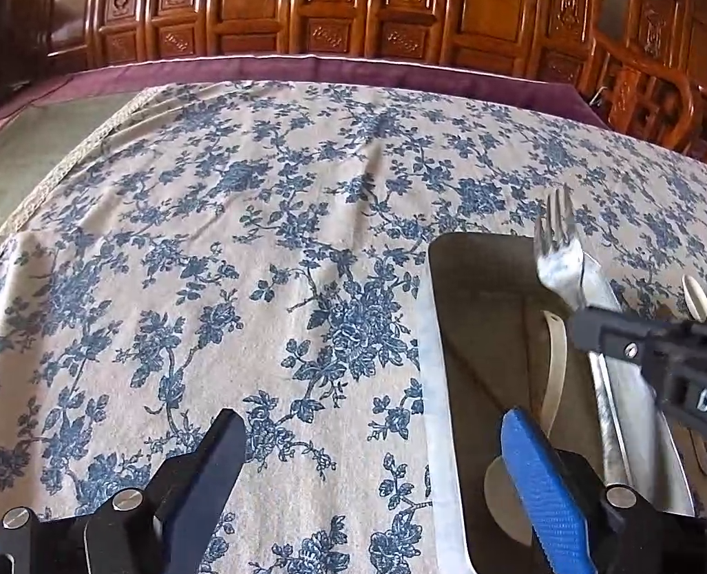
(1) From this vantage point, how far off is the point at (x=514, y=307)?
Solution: 29.0 cm
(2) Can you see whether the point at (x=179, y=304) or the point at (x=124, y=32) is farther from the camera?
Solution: the point at (x=124, y=32)
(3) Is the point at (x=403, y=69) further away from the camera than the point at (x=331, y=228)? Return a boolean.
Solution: true
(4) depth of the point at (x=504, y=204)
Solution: 38.7 cm
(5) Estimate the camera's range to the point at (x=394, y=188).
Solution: 39.1 cm
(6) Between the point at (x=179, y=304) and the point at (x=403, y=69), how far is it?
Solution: 98.1 cm
